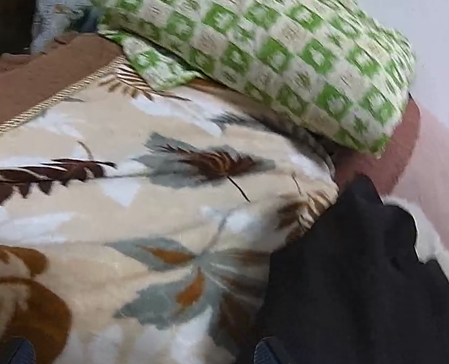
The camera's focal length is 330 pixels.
**How much is the distance from the black garment near (377, 324) to the leaf-patterned blanket near (41, 228) in millimetres? Roughly is fine. Digits only.**
252

**How much is the distance from the green checked cloth near (255, 20) to the spot at pixel (221, 176) in millimetres? Roughly is fine. Digits only.**
228

**How much is the distance from the spot at pixel (238, 90) to the spot at pixel (37, 258) in millimetres? Roughly is fine. Digits only.**
389

**How much is the distance from the spot at pixel (86, 212) to the spot at pixel (243, 192) in millimetres? Roughly is fine. Digits only.**
185

**How much is the distance from the spot at pixel (105, 293) to the spot at pixel (36, 114) in millimetres? Roughly is fine. Digits only.**
259

**Please report how much more distance separates the camera from the green checked cloth near (255, 20) than from the leaf-patterned blanket near (41, 228). (in millimetres) Roughly is fine. Digits only.**
189

**What's the extra depth of the spot at pixel (86, 212) beyond the black garment near (377, 324) in millimetres? Roughly is fine. Digits only.**
93

